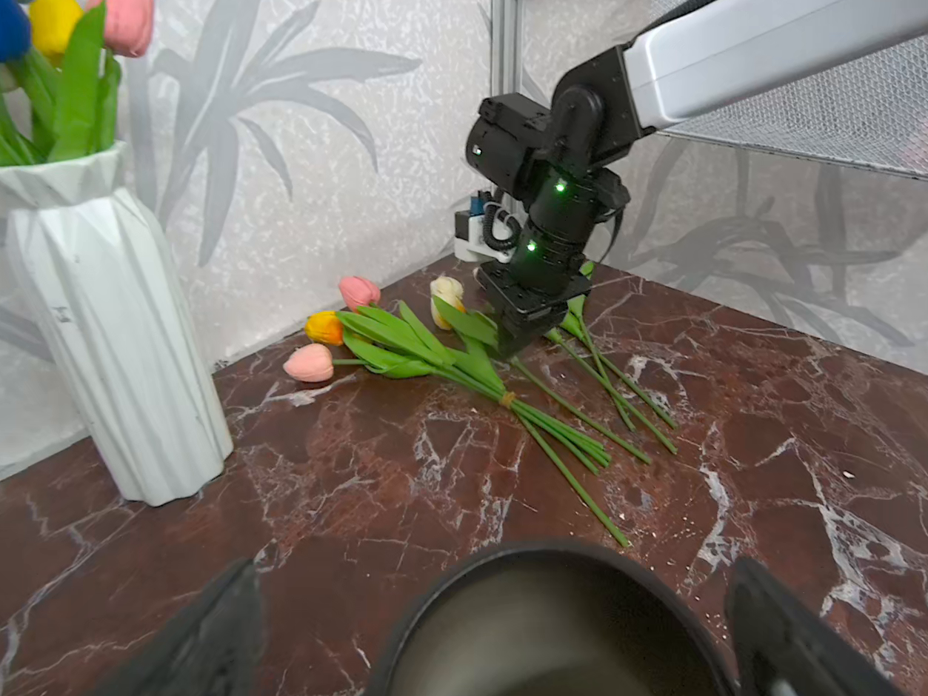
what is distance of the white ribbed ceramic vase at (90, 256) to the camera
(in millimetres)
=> 293 mm
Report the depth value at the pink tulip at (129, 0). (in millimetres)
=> 292 mm
